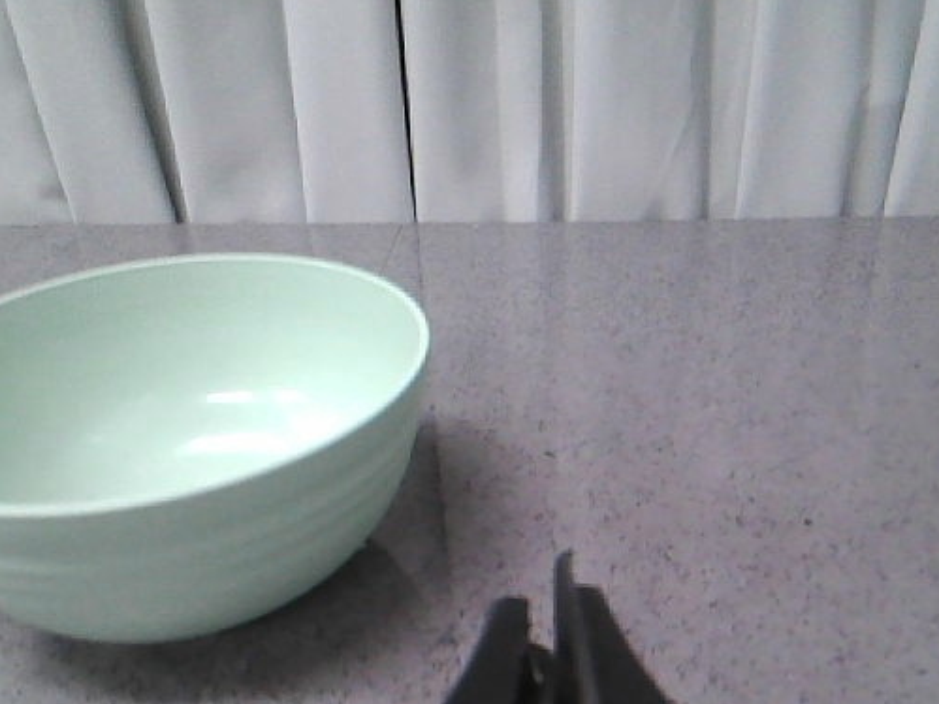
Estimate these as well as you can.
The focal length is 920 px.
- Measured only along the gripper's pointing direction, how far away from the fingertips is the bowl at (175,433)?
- 30.2 cm more.
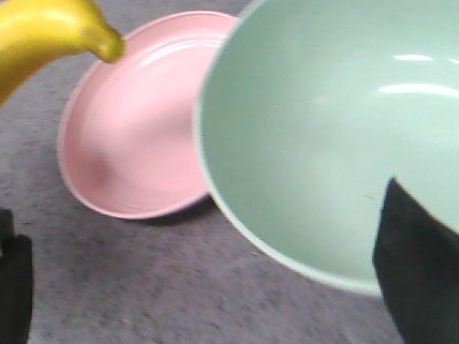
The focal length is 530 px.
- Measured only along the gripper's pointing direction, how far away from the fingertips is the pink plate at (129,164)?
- 28.4 cm more.
